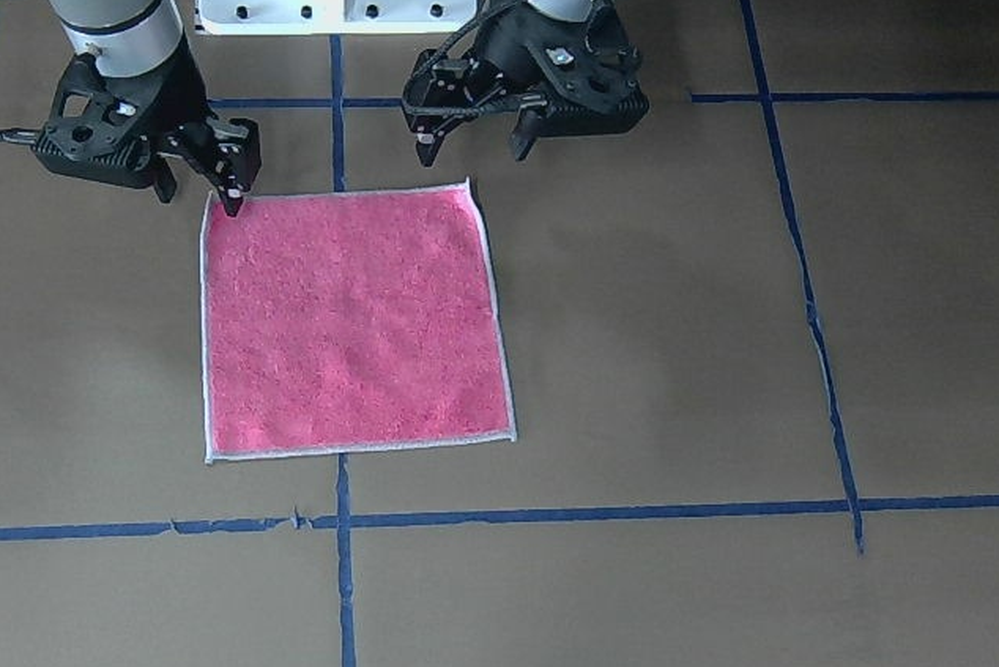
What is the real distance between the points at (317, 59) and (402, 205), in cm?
18.0
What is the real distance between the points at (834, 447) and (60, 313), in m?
0.64
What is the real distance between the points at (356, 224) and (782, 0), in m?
0.50
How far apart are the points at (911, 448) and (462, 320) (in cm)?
37.8
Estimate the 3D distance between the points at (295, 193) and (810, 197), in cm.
46.0
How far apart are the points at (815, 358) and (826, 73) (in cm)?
30.5
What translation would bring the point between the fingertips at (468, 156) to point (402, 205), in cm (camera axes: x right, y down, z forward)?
-5.4, 2.4, 8.7
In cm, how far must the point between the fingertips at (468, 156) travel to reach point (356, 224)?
12.6
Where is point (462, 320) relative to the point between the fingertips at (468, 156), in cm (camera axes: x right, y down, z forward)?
-0.3, 12.6, 5.2
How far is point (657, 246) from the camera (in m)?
0.96
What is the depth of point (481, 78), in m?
0.76
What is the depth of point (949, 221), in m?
0.97
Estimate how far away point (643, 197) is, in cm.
96.9
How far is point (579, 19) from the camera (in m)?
0.69
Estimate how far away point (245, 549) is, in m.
0.83
